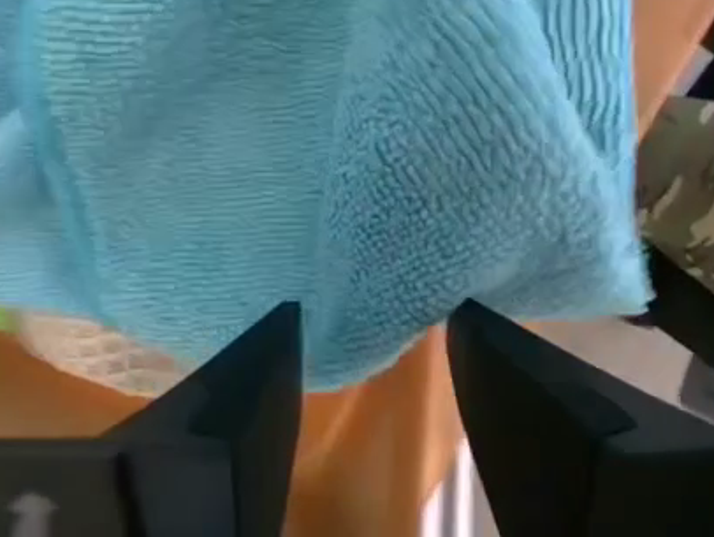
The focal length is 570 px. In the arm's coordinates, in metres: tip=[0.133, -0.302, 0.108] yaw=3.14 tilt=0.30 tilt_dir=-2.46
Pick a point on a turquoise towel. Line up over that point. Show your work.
Turquoise towel: at (227, 108)
Going straight down, the gripper lands at: (372, 325)
Offset right in the picture ≈ -0.026 m
Offset up in the picture ≈ 0.041 m
Picture right, in the arm's axes = (cos(yaw), sin(yaw)) = (cos(3.14), sin(3.14)) = (-1.000, 0.002)
Picture up, in the arm's axes = (-sin(yaw), cos(yaw)) = (-0.002, -1.000)
Move = offset right × picture right + offset up × picture up = -0.026 × (-1.000, 0.002) + 0.041 × (-0.002, -1.000) = (0.026, -0.041) m
Goal = tip + move = (0.133, -0.302) + (0.026, -0.041) = (0.159, -0.343) m
Distance to move = √(0.026² + (-0.041)²) = 0.049 m
Lined up to begin with (within 0.02 m)? 0.049 ≥ 0.02, so no
